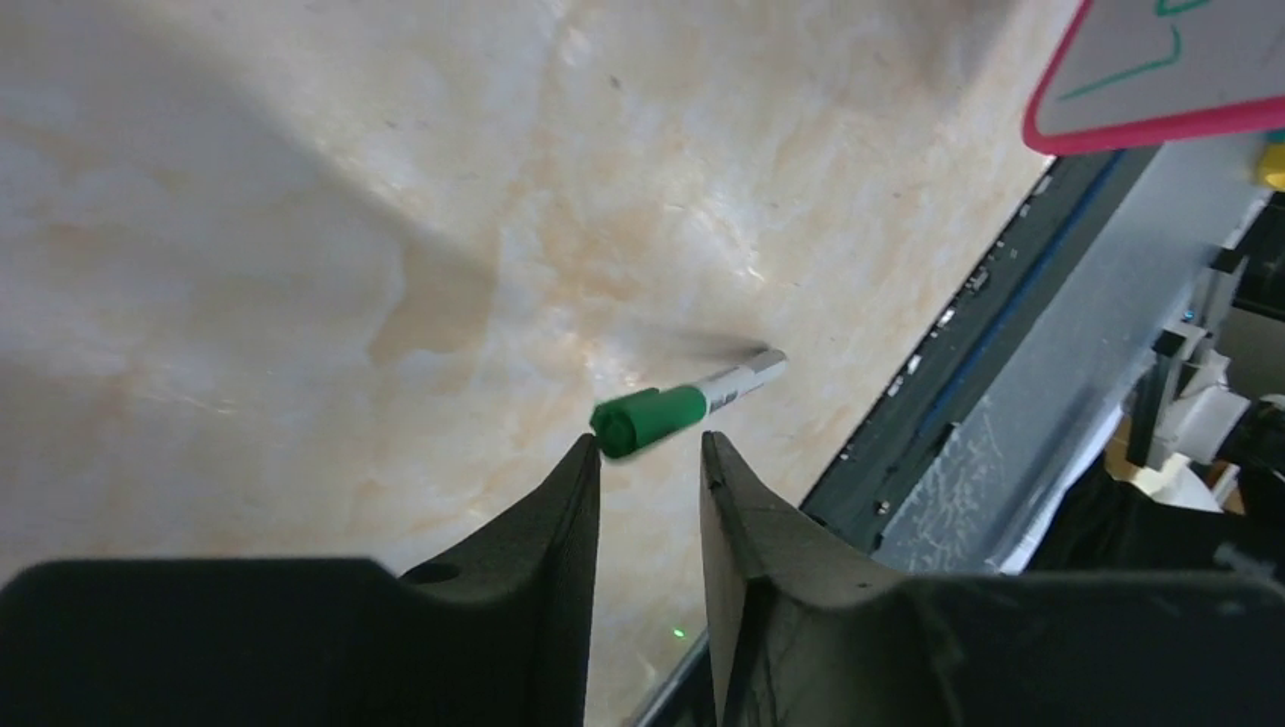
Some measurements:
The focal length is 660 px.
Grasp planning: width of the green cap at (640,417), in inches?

0.5 in

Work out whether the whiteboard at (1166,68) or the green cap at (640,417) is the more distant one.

The whiteboard

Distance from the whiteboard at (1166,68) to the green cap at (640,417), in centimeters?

19.4 cm

